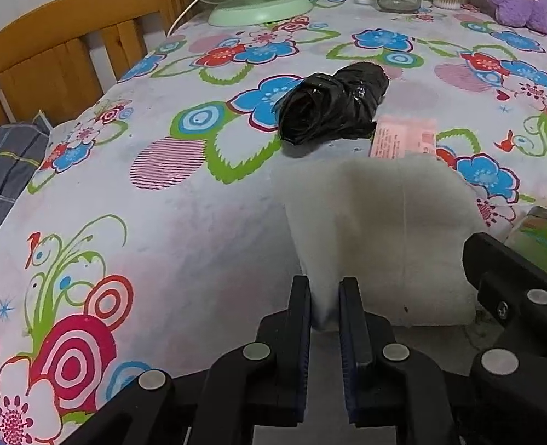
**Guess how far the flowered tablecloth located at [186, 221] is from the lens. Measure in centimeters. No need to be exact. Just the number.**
18

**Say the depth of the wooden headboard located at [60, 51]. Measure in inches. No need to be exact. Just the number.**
25

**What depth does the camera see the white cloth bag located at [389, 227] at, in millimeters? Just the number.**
133

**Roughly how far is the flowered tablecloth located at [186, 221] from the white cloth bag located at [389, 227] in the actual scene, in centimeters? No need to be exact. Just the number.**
11

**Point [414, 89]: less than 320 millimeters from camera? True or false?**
True

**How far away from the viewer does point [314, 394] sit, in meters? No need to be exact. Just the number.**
0.11

